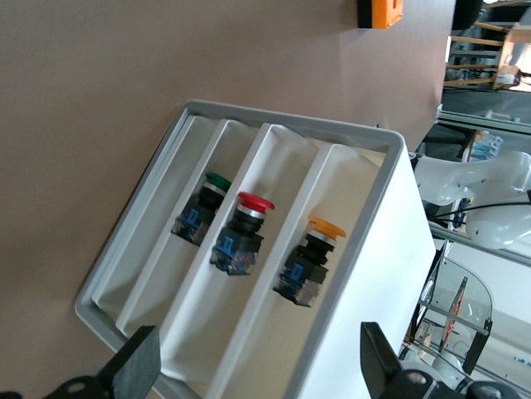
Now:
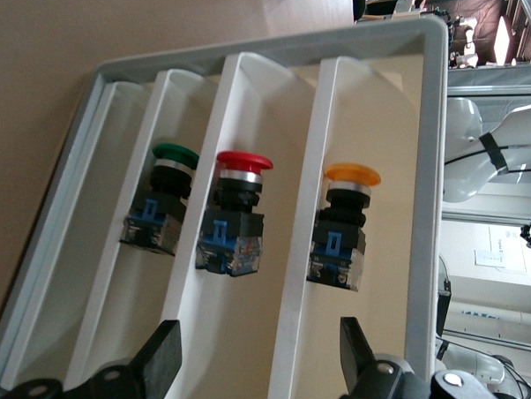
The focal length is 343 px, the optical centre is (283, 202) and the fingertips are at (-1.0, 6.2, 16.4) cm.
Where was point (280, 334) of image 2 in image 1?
[242, 319]
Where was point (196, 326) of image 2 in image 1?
[202, 298]
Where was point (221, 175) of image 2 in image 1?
[238, 207]
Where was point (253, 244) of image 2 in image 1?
[249, 257]
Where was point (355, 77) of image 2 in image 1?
[346, 156]
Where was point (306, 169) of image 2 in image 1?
[288, 219]
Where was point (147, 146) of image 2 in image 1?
[202, 171]
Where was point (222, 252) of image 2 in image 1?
[226, 257]
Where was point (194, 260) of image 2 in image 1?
[209, 257]
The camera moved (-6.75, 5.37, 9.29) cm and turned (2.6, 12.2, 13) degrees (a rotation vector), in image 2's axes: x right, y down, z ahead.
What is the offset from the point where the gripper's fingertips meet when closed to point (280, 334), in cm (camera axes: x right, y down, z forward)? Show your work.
Same point in image 1: (242, 319)
Lens distortion: small
Corrected for the turn = (242, 319) rotated by (-2.6, -12.2, -13) degrees = (196, 357)
Shift in x = 196 - 280 = -84 px
Pixels from centre = 196 - 283 = -87 px
Depth = (focal length · move right - pixels from centre · move ahead) / shift = (343 · (-6.75) - (-87) · 9.29) / (-84) = (-2315.25 - (-808.23)) / (-84) = -1507.02 / (-84) = 17.9 cm
Right of the camera = (x - centre x) · depth / focal length = (280 - 283) · 17.9 / 343 = -0.2 cm
Down from the camera = (y - centre y) · depth / focal length = (334 - 202) · 17.9 / 343 = 6.9 cm
Offset = (right, down, depth) - fingertips = (-0.2, 6.9, 17.9) - (-1.0, 6.2, 16.4) = (0.8, 0.7, 1.5) cm
Between the fingers? no
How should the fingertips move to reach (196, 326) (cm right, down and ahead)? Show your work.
Same point in image 1: (202, 298)
Lens distortion: small
Corrected for the turn = (202, 298) rotated by (-2.6, -12.2, -13) degrees = (147, 348)
Shift in x = 147 - 196 = -49 px
Pixels from centre = 147 - 283 = -136 px
Depth = (focal length · move right - pixels from centre · move ahead) / shift = (343 · (-6.75) - (-136) · 9.29) / (-49) = (-2315.25 - (-1263.44)) / (-49) = -1051.81 / (-49) = 21.5 cm
Right of the camera = (x - centre x) · depth / focal length = (196 - 283) · 21.5 / 343 = -5.5 cm
Down from the camera = (y - centre y) · depth / focal length = (326 - 202) · 21.5 / 343 = 7.8 cm
Offset = (right, down, depth) - fingertips = (-5.5, 7.8, 21.5) - (-1.0, 6.2, 16.4) = (-4.5, 1.6, 5.1) cm
Between the fingers? no
